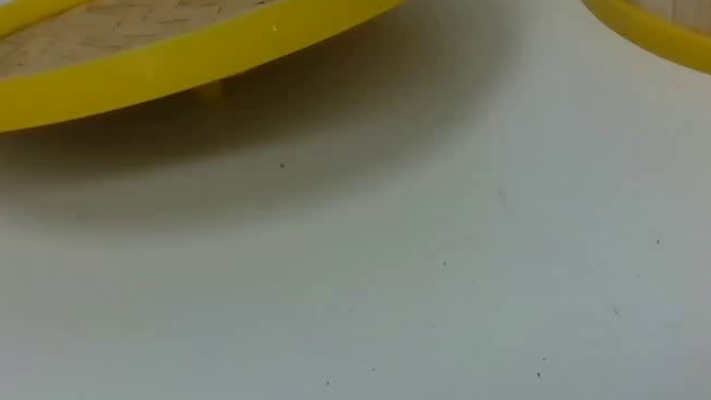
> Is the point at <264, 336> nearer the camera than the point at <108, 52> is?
yes
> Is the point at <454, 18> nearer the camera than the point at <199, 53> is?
no
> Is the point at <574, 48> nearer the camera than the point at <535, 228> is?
no
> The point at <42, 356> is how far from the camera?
32.7 centimetres
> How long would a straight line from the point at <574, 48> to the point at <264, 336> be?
20.6 centimetres
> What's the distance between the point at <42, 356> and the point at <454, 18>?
25.3 centimetres
